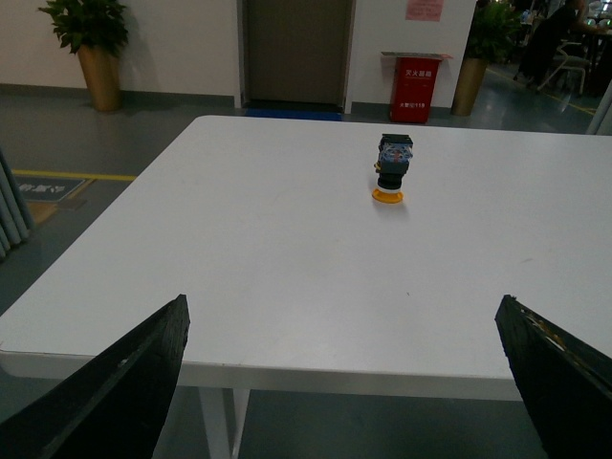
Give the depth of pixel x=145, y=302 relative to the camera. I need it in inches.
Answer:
about 12.0 inches
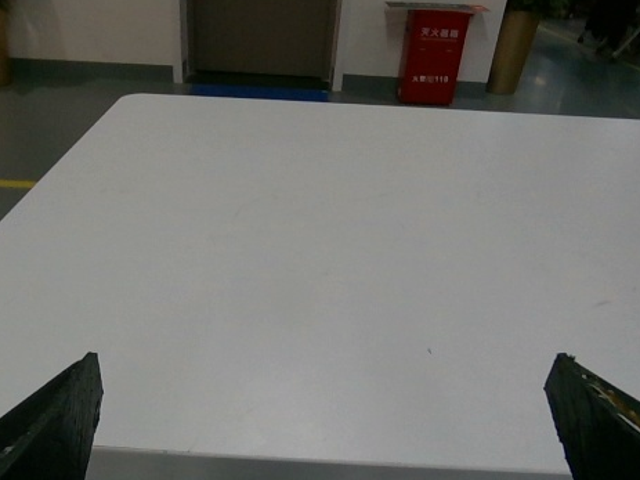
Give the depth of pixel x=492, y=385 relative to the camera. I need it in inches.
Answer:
about 12.2 inches
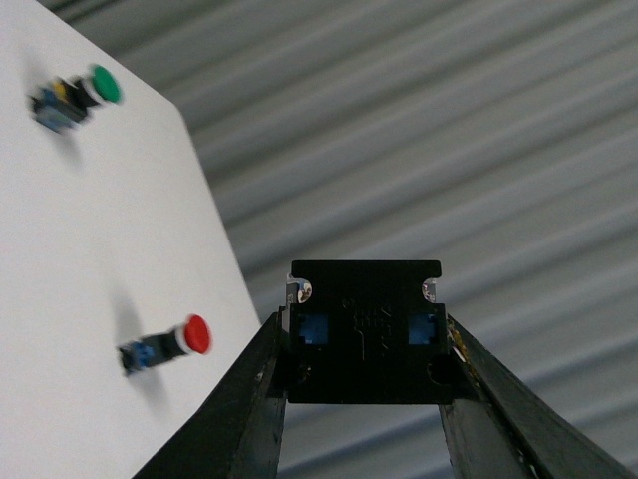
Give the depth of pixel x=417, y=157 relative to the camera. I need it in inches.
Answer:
about 35.2 inches
